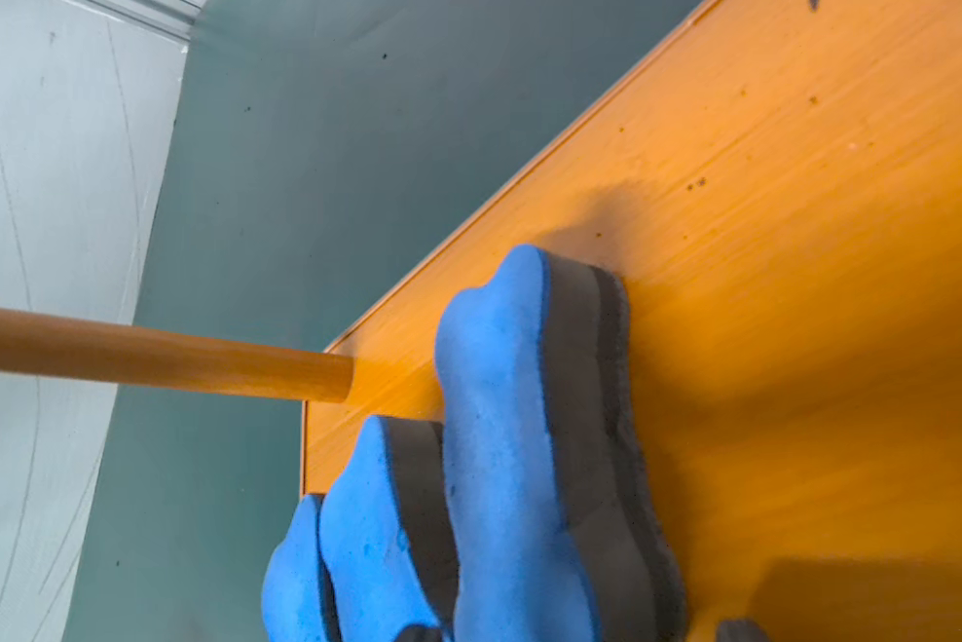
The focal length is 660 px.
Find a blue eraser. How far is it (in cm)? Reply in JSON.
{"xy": [571, 584], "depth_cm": 10.2}
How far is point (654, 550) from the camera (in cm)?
11.2
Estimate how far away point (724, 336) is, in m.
0.118
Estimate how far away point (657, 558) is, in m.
0.112
